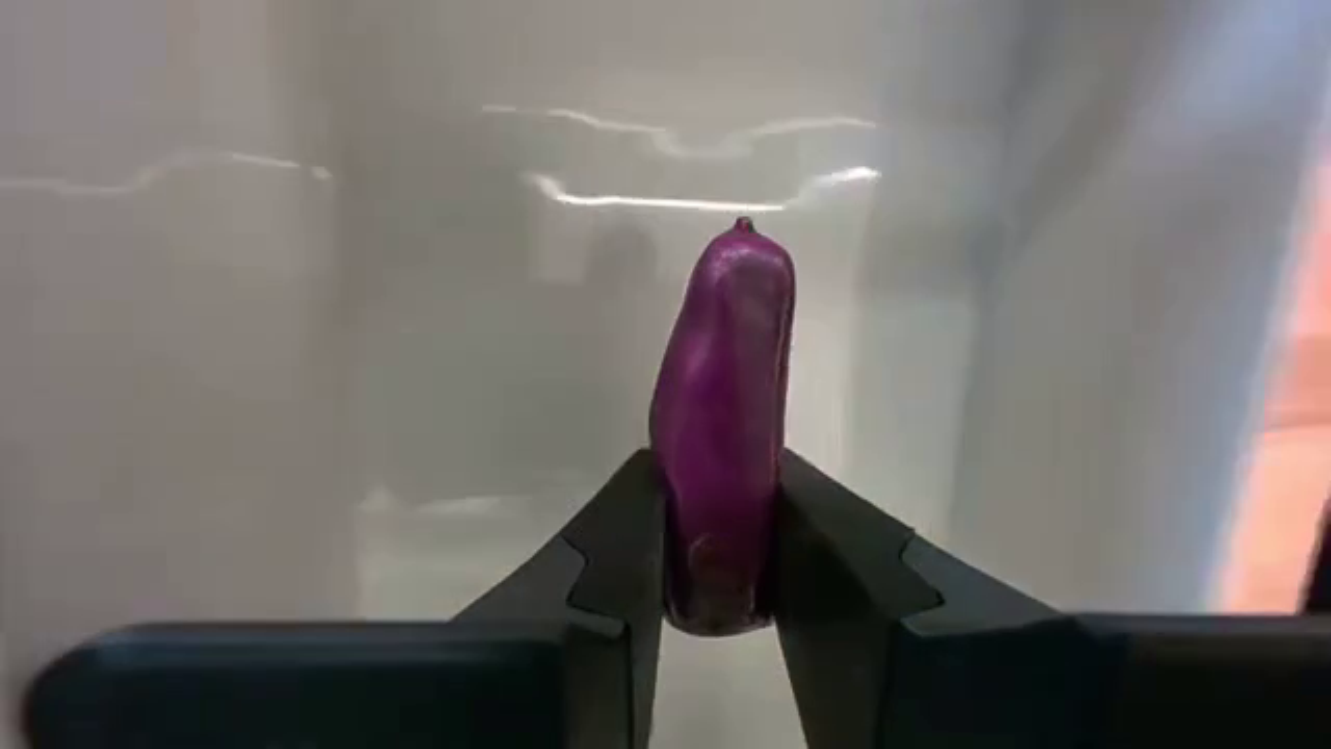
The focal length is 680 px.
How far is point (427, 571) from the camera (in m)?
0.121
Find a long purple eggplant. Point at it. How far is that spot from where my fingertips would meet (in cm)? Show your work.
Where the fingertips would meet: at (730, 487), depth ≈ 10.9 cm
Long purple eggplant: at (718, 402), depth ≈ 8.3 cm
Ahead = object depth − fingertip depth = 8.3 − 10.9 = -2.6 cm
Right of the fingertips ≈ -0.4 cm
Down from the fingertips ≈ -1.5 cm
Distance = √(ahead² + right² + down²) = √((-2.6)² + (-0.4)² + (-1.5)²) = 3.0 cm
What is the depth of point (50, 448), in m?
0.098
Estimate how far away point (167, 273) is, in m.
0.098
